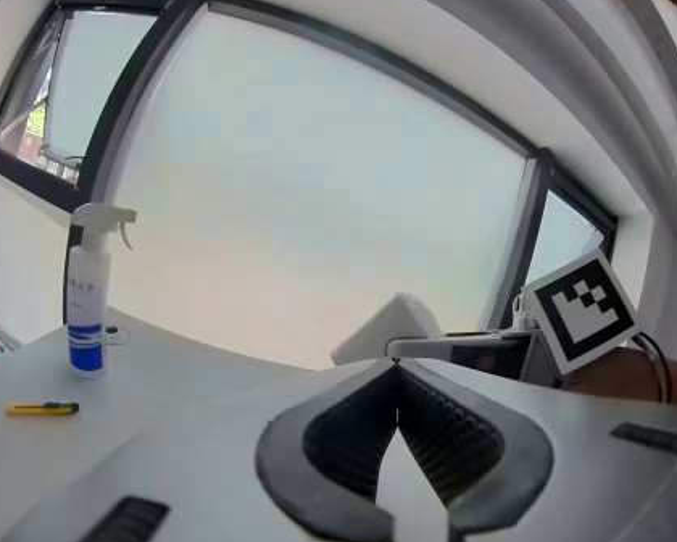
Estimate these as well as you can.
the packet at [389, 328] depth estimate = 21 centimeters
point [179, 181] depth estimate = 75 centimeters
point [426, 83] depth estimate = 69 centimeters
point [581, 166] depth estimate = 72 centimeters
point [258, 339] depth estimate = 87 centimeters
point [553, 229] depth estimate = 97 centimeters
